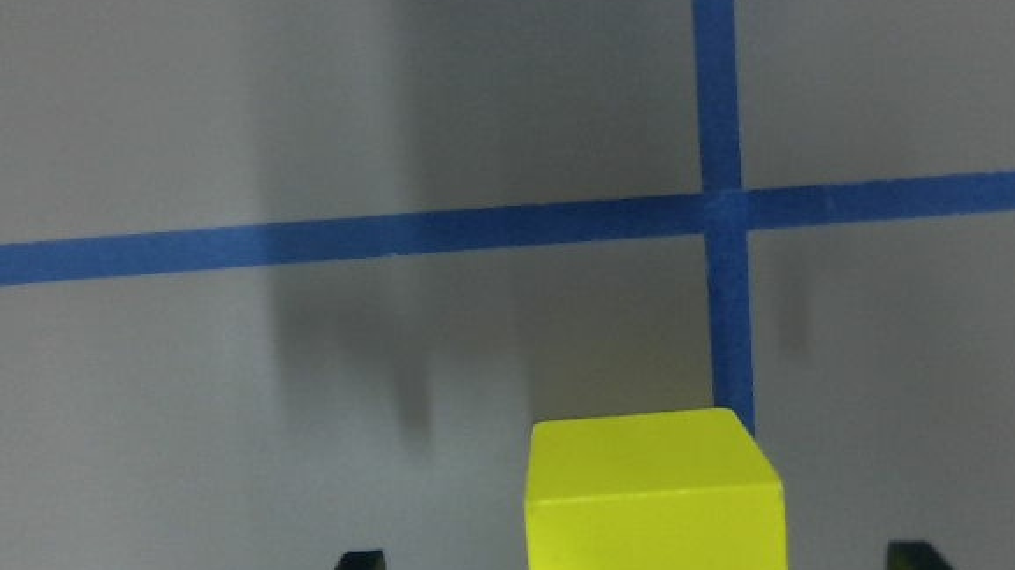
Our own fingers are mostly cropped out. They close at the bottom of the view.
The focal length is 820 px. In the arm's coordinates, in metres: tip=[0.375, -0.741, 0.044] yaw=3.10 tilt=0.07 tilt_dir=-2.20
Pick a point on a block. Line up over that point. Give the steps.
Block: at (655, 514)
Where the gripper would land: (631, 564)
Error right in the picture: about 0.004 m
Error up in the picture: about 0.011 m
Picture right, in the arm's axes = (cos(yaw), sin(yaw)) = (cos(3.10), sin(3.10)) = (-0.999, 0.042)
Picture up, in the arm's axes = (-sin(yaw), cos(yaw)) = (-0.042, -0.999)
Move = error right * picture right + error up * picture up = 0.004 * (-0.999, 0.042) + 0.011 * (-0.042, -0.999) = (-0.004, -0.011) m
Goal = tip + move = (0.375, -0.741) + (-0.004, -0.011) = (0.371, -0.752) m
Distance to move = sqrt((-0.004)^2 + (-0.011)^2) = 0.012 m
Lined up before the move (within 0.02 m)? 0.012 < 0.02, so yes
